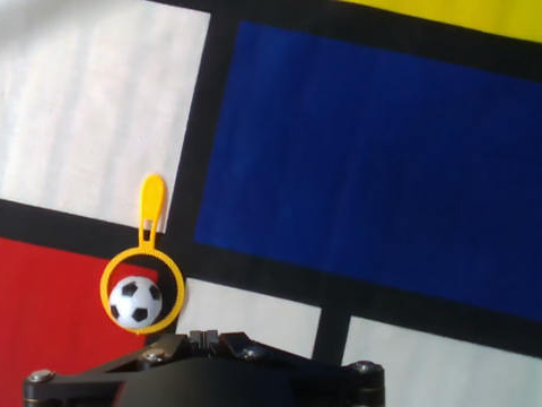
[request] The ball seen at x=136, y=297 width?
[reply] Roughly 33 mm.
